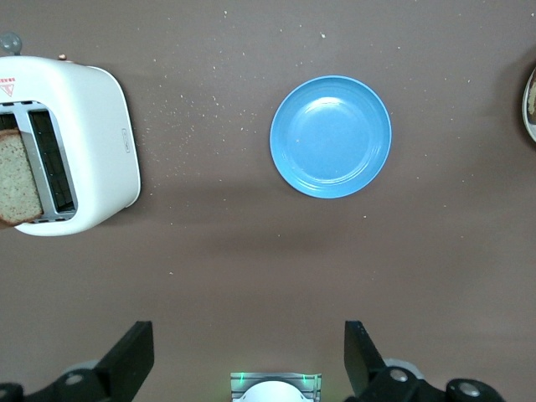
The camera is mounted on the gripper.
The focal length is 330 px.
Q1. On a round trip from its current spot to the toaster and back, does the gripper's return leg head left in the camera view?
A1. no

Q2. Starting from the centre of the picture, which direction leads toward the toaster, left or right?
A2. left

